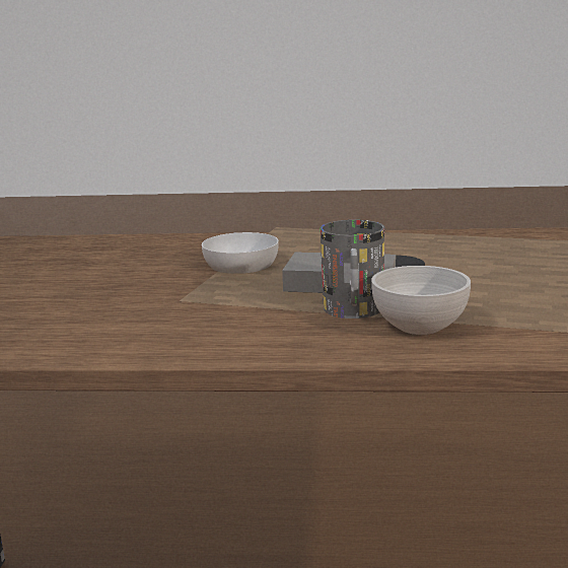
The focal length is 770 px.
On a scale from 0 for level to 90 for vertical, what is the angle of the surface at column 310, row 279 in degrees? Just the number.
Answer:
90
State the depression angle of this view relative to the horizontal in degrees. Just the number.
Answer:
18
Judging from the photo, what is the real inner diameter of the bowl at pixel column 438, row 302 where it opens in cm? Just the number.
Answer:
11.6
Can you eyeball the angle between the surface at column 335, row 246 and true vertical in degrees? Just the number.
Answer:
0
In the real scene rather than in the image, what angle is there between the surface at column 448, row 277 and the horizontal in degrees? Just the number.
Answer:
86
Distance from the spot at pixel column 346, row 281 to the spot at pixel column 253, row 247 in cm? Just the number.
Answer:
35.9
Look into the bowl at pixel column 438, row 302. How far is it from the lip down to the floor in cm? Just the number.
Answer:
6.2
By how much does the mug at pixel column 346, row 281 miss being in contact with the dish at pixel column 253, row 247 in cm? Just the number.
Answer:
18.0
